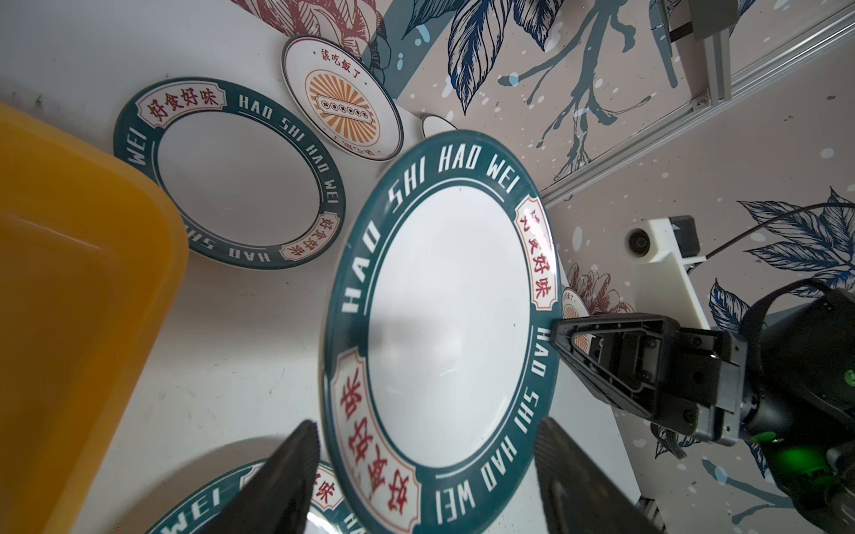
> Is the strip of image to the left of the yellow plastic bin at (93, 238) narrower than the strip to its right?
yes
> To bring the matching green-rimmed plate at (245, 169) to the middle of the view, should the viewport pan left or right?
left
